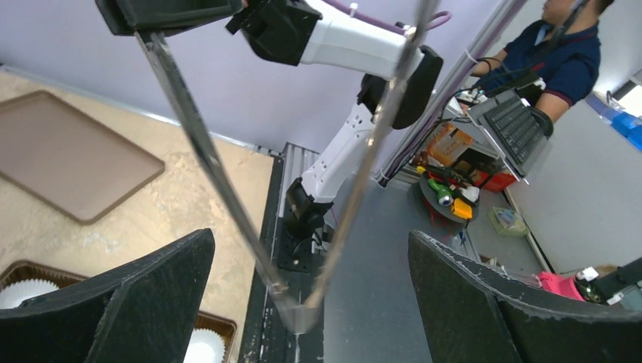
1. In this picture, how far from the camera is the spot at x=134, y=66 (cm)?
roughly 77.4 centimetres
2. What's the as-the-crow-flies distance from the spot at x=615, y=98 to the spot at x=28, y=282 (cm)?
roughly 331.8 centimetres
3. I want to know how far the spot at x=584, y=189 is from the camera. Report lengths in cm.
roughly 230.3 centimetres
